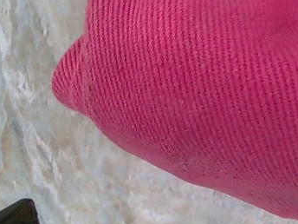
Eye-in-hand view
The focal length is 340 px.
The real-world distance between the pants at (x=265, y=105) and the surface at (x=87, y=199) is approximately 17.1 cm.
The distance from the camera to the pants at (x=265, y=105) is 7.1 cm.
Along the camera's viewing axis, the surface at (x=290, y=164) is 7.4 cm out.
